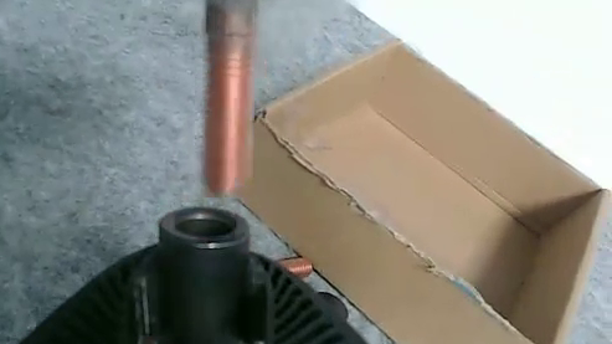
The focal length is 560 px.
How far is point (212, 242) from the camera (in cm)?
11.2
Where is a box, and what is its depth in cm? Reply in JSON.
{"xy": [414, 220], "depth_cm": 31.3}
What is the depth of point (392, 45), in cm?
34.0
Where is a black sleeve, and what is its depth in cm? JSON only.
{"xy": [202, 287], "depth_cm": 11.3}
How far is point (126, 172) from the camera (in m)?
0.268
